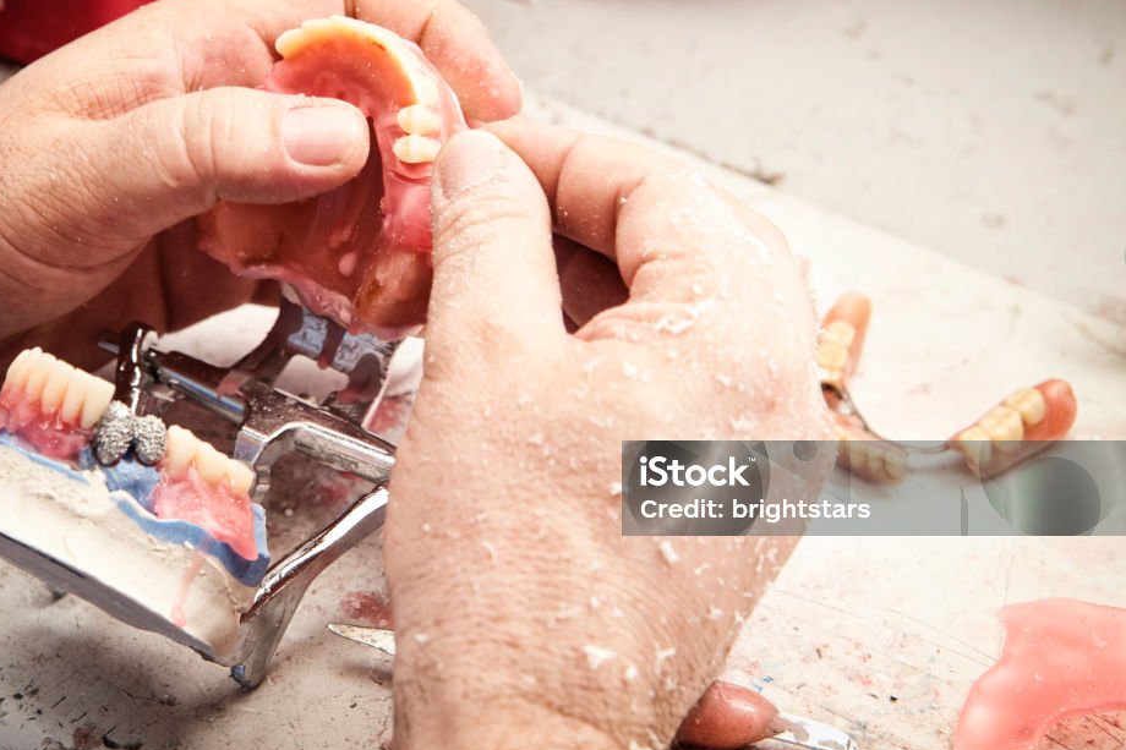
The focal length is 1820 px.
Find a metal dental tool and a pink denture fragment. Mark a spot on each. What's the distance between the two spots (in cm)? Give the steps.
Metal dental tool: at (277, 441), depth ≈ 36.8 cm
Pink denture fragment: at (365, 212), depth ≈ 37.7 cm
Gap across the image ≈ 5.0 cm
Depth gap = 37.7 − 36.8 = 0.9 cm
Straight-line distance = √(gap across the image² + depth gap²) = √(5.0² + 0.9²) = 5.1 cm
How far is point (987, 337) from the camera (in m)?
0.463
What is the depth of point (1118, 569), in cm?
40.3
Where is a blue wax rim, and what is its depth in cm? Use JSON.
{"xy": [140, 510], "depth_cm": 32.8}
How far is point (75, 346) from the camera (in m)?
0.422
